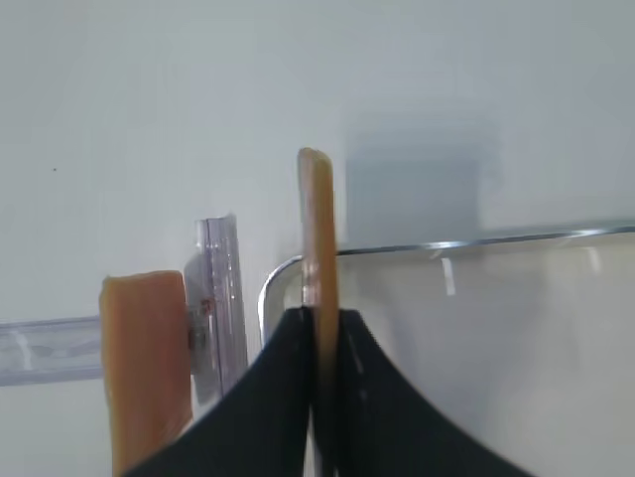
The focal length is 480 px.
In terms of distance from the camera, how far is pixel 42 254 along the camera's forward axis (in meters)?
0.284

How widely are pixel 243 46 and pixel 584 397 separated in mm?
276

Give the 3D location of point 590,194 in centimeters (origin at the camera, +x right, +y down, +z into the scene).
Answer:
(15.1, -1.2, 27.3)

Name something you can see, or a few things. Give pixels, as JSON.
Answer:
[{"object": "pale yellow-tan cheese", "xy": [317, 227]}]

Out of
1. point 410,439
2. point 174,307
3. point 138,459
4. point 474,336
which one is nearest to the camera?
point 410,439

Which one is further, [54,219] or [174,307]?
[54,219]

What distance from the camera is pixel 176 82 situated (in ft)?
0.923

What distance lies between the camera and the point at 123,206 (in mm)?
283

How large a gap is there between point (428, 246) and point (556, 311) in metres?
0.081

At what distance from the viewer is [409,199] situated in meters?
0.276

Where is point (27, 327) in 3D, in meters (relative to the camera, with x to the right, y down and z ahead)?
(-0.169, 0.064, 0.285)

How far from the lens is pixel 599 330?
27.3cm

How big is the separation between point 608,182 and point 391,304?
13.8cm

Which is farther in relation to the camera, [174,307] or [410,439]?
[174,307]

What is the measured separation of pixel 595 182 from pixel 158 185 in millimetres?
247

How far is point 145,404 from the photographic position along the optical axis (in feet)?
0.661

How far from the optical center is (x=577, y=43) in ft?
0.888

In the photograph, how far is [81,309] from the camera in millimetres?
284
